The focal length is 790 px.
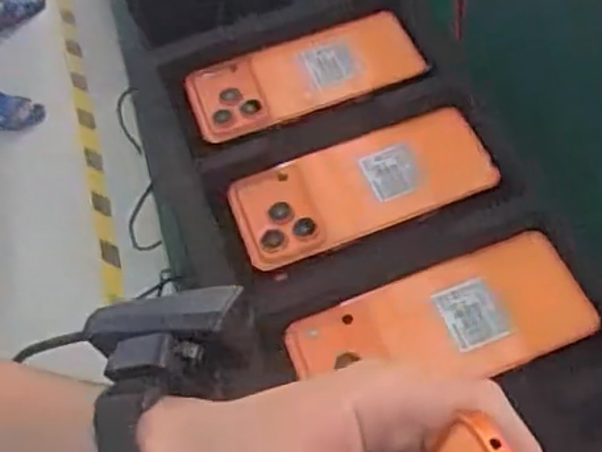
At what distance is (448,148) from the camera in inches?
19.77

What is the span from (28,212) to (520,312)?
70.15 inches

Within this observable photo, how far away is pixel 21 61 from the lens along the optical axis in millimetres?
2220

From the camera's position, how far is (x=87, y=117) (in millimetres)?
2139

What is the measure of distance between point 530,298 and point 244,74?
27.0cm

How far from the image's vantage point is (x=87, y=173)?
6.541 ft

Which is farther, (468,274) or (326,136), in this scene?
(326,136)

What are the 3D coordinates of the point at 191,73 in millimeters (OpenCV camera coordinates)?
(-77, -109, 578)

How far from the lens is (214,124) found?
551mm

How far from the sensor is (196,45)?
58.5 centimetres

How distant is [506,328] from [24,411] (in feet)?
0.81

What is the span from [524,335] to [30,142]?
1895 millimetres

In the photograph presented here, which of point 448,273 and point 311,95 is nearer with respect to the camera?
point 448,273

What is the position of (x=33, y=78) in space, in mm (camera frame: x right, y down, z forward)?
(-706, -392, 2191)

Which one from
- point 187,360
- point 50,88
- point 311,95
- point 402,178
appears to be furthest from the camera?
point 50,88

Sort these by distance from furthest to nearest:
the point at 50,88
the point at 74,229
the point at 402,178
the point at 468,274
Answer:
the point at 50,88 → the point at 74,229 → the point at 402,178 → the point at 468,274

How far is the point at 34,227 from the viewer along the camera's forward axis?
200.9cm

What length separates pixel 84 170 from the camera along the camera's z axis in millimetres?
2012

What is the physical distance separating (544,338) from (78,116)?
74.31 inches

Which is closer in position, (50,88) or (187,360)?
(187,360)

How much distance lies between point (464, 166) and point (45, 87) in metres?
1.88

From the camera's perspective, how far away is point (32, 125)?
213.5cm

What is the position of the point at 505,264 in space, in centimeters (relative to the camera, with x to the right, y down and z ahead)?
(11.7, 2.2, 44.2)
